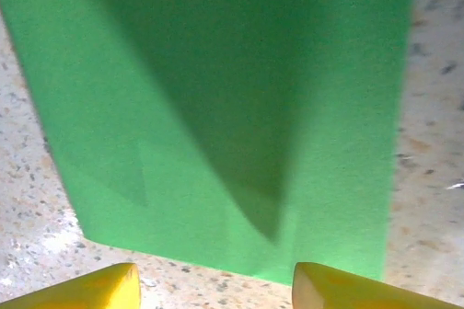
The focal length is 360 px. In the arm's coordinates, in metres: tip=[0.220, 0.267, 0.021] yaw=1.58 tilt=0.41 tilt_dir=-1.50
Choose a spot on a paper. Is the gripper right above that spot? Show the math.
Paper: at (218, 89)
Going straight down, the gripper lands at: (233, 248)
Gap right in the image ≈ -0.004 m
Gap up in the image ≈ 0.048 m
Image right, in the arm's axes = (cos(yaw), sin(yaw)) = (cos(1.58), sin(1.58)) = (-0.009, 1.000)
Image up, in the arm's axes = (-sin(yaw), cos(yaw)) = (-1.000, -0.009)
Move = gap right × image right + gap up × image up = -0.004 × (-0.009, 1.000) + 0.048 × (-1.000, -0.009) = (-0.048, -0.004) m
Goal = tip + move = (0.220, 0.267) + (-0.048, -0.004) = (0.172, 0.263) m
Length of the move = √((-0.048)² + (-0.004)²) = 0.048 m
Lined up (within 0.02 m)? 0.048 ≥ 0.02, so no
